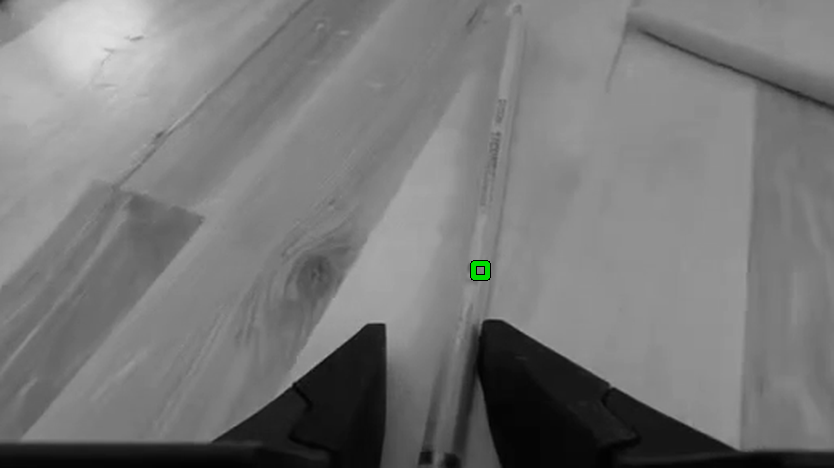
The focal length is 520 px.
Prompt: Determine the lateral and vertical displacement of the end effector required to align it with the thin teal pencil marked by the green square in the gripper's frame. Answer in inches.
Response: Right 0.4 inches / up 0.5 inches

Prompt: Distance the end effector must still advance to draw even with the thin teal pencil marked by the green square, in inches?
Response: 0.4 inches

